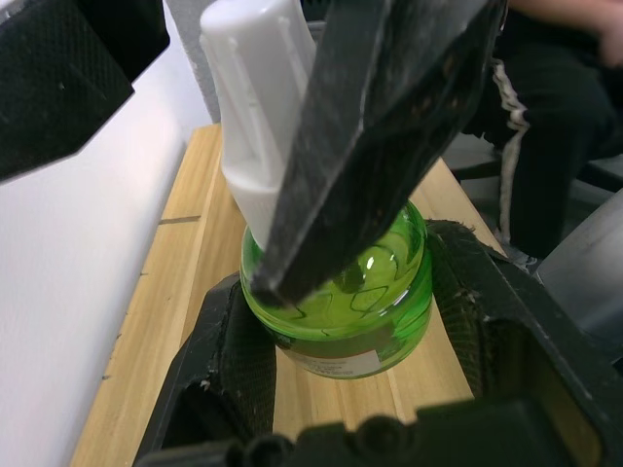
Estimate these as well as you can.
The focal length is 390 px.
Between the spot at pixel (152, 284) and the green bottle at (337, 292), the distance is 30cm.
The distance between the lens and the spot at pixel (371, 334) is 7cm.
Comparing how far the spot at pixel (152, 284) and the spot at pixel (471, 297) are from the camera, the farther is the spot at pixel (152, 284).
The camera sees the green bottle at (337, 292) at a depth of 7cm.
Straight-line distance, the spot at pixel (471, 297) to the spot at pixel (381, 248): 2cm.
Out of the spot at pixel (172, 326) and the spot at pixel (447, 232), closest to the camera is the spot at pixel (447, 232).
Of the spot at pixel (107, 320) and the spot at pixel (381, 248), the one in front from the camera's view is the spot at pixel (381, 248).
